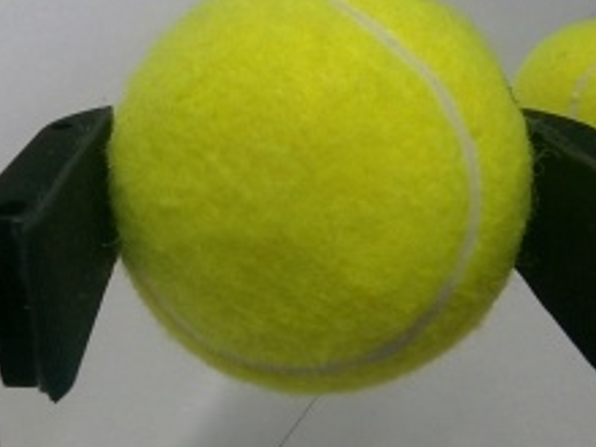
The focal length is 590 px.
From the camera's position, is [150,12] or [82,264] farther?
[150,12]

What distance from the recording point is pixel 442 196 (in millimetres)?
64

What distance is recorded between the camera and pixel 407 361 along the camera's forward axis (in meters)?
0.074

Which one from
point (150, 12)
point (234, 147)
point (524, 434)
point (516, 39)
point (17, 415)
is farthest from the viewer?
point (516, 39)

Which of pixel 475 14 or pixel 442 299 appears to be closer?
pixel 442 299

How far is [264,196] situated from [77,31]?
24.1cm

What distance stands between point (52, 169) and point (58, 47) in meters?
0.208

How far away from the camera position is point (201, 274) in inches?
2.77

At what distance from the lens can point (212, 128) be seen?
0.065m

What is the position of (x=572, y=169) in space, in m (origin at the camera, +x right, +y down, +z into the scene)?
(0.040, -0.008, 0.087)

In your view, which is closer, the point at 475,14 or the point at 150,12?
the point at 150,12

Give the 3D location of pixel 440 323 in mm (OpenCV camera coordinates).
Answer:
(17, 12, 71)

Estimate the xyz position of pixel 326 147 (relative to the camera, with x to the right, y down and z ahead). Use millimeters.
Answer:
(3, -8, 62)

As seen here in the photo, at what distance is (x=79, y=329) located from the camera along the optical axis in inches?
3.30

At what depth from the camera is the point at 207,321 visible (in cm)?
7.3

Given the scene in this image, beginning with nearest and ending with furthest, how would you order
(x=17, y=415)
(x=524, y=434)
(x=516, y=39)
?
1. (x=17, y=415)
2. (x=524, y=434)
3. (x=516, y=39)

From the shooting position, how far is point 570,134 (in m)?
0.094

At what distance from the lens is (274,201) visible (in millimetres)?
64

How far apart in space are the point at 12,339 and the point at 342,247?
0.045 metres

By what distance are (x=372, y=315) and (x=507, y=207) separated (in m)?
0.021

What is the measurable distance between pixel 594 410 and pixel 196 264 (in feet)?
0.654

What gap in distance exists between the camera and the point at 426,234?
0.065 m

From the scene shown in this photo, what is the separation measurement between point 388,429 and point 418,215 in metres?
0.157
